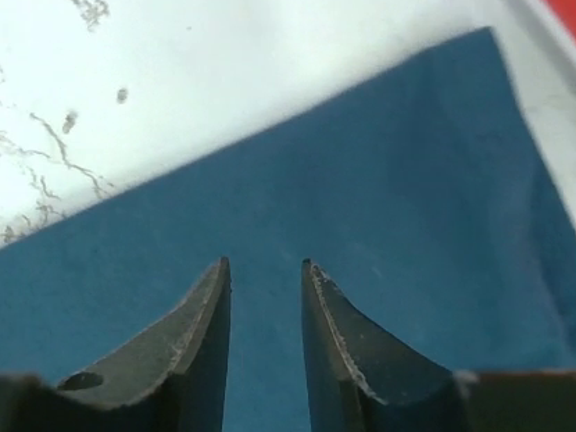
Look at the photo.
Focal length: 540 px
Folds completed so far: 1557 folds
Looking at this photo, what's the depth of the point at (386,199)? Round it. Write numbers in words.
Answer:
Twenty-one centimetres.
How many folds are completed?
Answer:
1557 folds
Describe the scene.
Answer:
A dark blue piece of fabric lies on a white surface with dark vein-like marks. Two dark gripper fingers reach in from the bottom, and a bit of something red shows in the top right corner.
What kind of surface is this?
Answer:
White with dark, marble-like veins
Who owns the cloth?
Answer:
Can't tell from the photo
